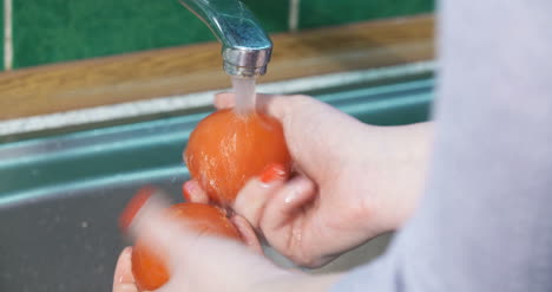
From the image, the width of the tomato located at (234, 151) is estimated at 6 centimetres.
